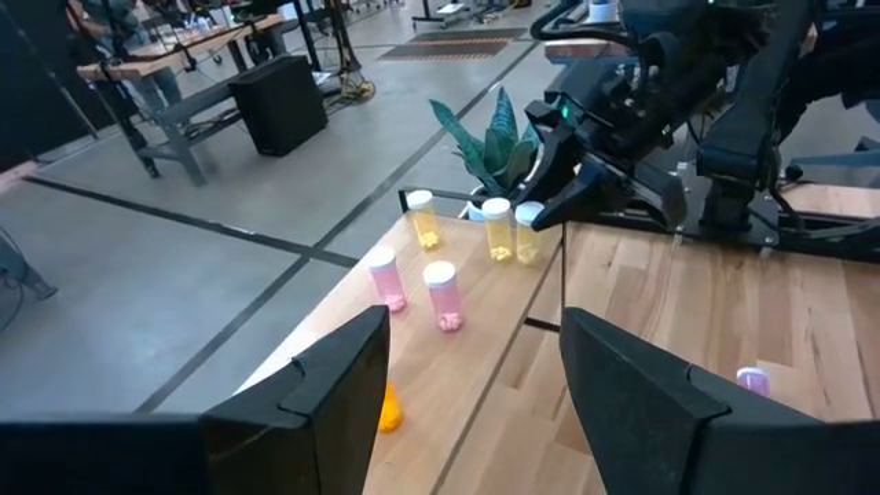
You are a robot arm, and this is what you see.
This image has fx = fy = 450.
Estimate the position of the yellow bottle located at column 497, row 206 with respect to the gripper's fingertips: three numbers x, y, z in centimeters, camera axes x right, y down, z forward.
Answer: (4.3, -6.2, 32.3)
